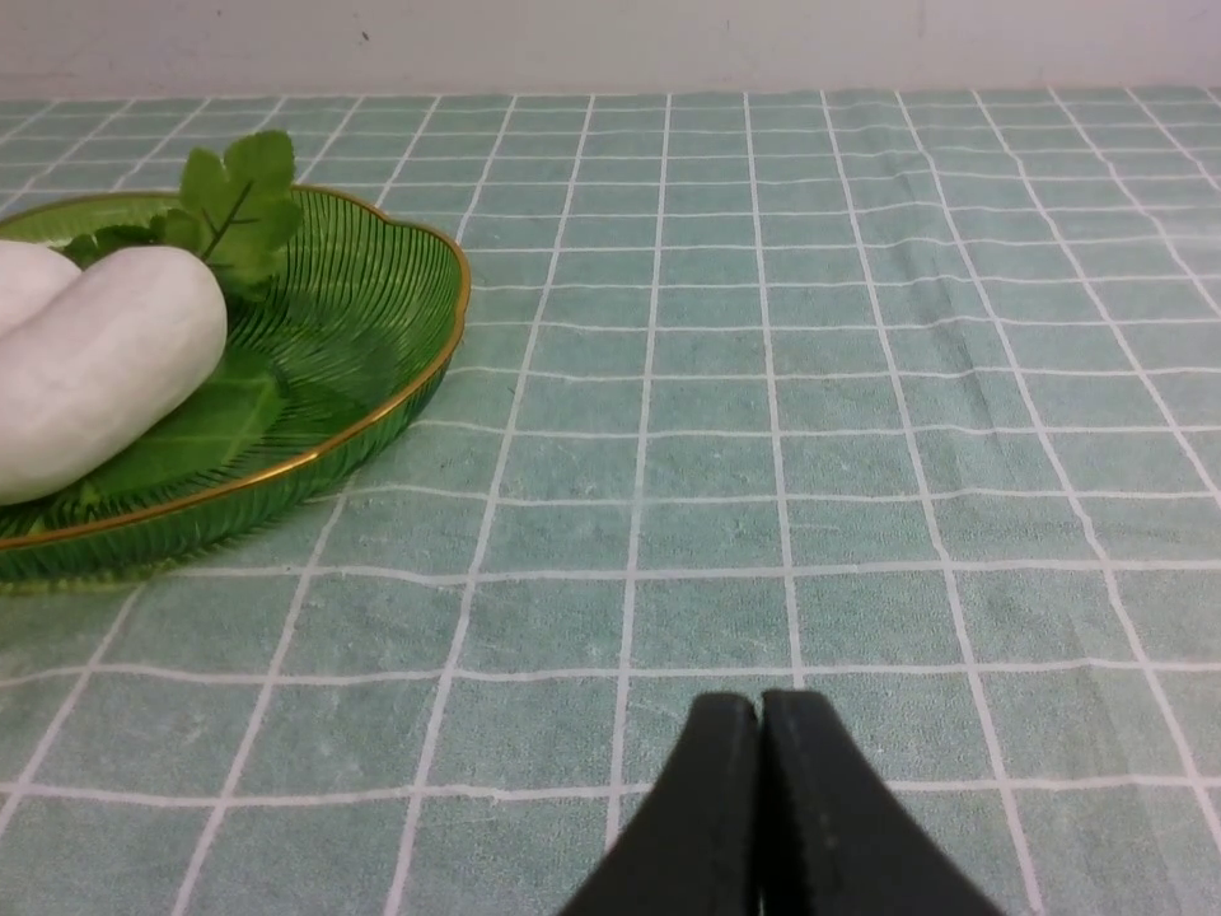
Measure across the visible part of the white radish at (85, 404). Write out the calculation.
True size ~ 5.0 cm
Edges: (23, 323), (121, 451)
Size in the image = sqrt((121 - 23)**2 + (451 - 323)**2) = 161 px
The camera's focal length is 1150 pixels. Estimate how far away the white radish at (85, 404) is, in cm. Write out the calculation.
Depth = focal length * true size / size in the image = 1150 * 5.0 / 161 = 35.7 cm
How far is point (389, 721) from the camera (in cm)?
30.4
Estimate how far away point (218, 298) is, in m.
0.419
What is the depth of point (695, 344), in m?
0.469
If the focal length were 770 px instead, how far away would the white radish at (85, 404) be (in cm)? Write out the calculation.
Depth = focal length * true size / size in the image = 770 * 5.0 / 161 = 23.9 cm
